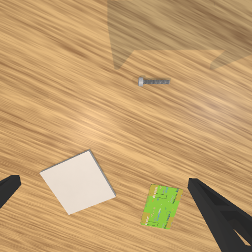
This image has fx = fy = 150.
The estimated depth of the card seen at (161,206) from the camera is 26.6 centimeters.
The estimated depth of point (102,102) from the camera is 21.7 centimeters.
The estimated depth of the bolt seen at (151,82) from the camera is 20.3 centimeters.
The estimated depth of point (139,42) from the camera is 19.7 centimeters.
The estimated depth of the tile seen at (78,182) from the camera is 24.6 centimeters.
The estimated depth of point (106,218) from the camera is 27.4 centimeters.
